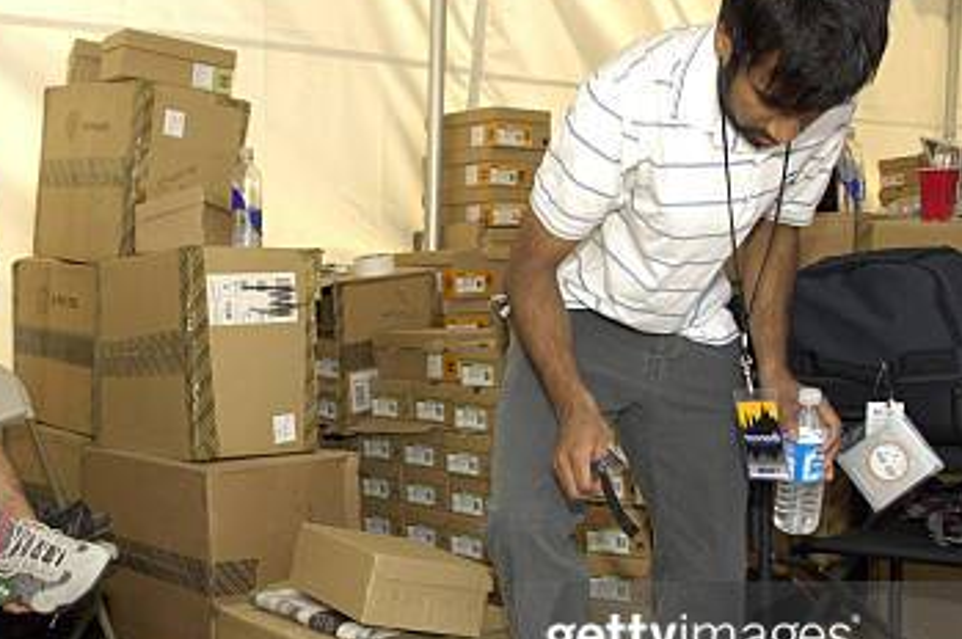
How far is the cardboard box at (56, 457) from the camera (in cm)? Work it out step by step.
Opposite edges: (2, 443), (89, 443)
True size: about 24.1 cm
Apparent size = 89 - 2 = 87 px
Focal length: about 1350 px
Depth = focal length * true size / apparent size = 1350 * 24.1 / 87 = 374.0 cm
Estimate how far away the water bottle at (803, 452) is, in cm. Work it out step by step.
Opposite edges: (813, 387), (793, 535)
True size: about 25.1 cm
Apparent size = sqrt((813 - 793)^2 + (535 - 387)^2) = 149 px
Depth = focal length * true size / apparent size = 1350 * 25.1 / 149 = 227.4 cm
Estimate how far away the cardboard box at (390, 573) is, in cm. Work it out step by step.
Opposite edges: (290, 565), (489, 603)
True size: about 38.0 cm
Apparent size = sqrt((489 - 290)^2 + (603 - 565)^2) = 203 px
Depth = focal length * true size / apparent size = 1350 * 38.0 / 203 = 252.7 cm
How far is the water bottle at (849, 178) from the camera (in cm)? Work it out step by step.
Opposite edges: (846, 139), (858, 211)
True size: about 25.4 cm
Apparent size = sqrt((858 - 846)^2 + (211 - 139)^2) = 73 px
Depth = focal length * true size / apparent size = 1350 * 25.4 / 73 = 469.7 cm
